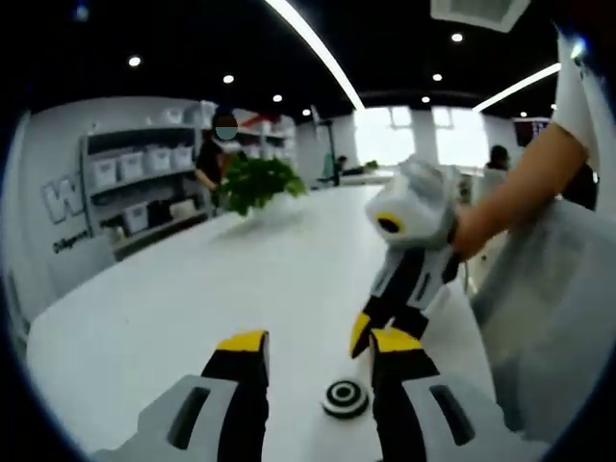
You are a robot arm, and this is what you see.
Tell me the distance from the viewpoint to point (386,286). Point (386,286) sits about 19.6 cm away.
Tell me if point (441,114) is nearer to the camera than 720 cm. yes
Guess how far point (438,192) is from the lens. 15.0 cm or so.
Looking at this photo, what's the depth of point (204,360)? 20.1 cm or so.
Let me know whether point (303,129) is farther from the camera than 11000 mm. no
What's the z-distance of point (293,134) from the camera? That's 436.7 cm.
